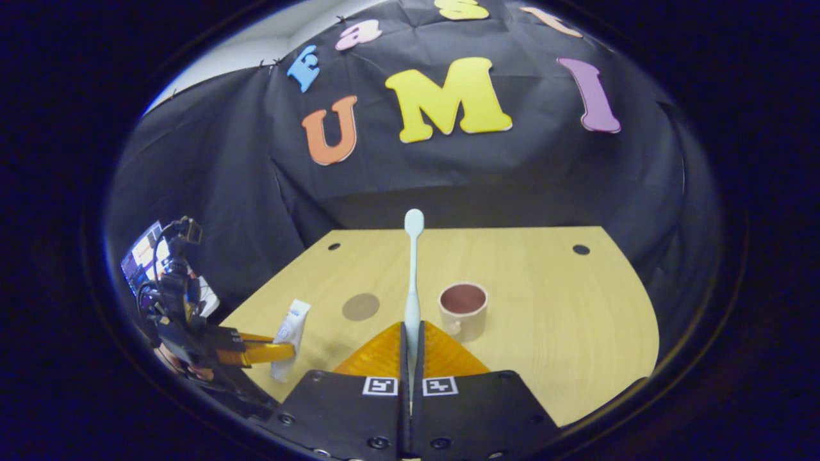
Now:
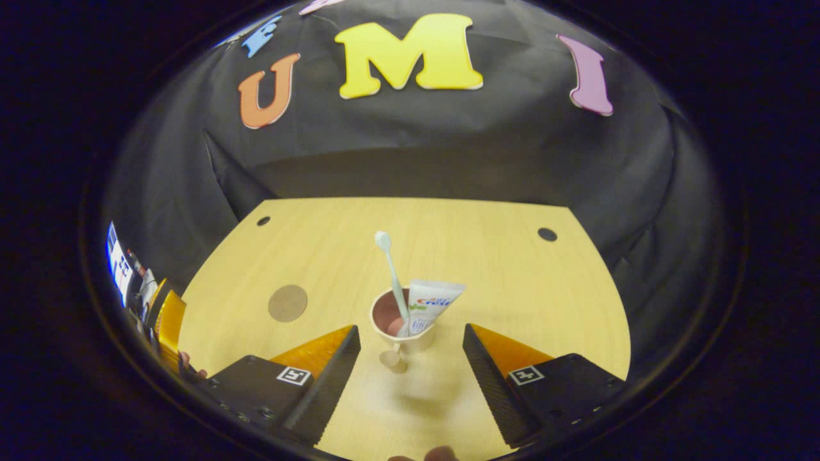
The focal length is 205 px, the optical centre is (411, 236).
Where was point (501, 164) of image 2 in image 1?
[537, 193]
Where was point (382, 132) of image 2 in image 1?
[438, 172]
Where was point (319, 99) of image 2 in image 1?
[382, 142]
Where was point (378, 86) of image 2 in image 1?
[431, 132]
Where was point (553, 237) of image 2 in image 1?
[586, 251]
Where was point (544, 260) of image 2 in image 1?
[578, 271]
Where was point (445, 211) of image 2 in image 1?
[495, 237]
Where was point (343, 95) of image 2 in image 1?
[403, 139]
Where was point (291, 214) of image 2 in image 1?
[360, 241]
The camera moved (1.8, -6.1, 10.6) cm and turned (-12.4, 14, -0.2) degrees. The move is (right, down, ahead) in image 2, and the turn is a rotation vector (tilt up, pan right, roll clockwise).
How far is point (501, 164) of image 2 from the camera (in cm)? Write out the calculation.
In image 1: (537, 193)
Lens distortion: too large to triangulate
Estimated depth ≈ 52.3 cm
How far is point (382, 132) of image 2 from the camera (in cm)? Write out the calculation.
In image 1: (438, 172)
Lens distortion: too large to triangulate
Estimated depth ≈ 53.2 cm
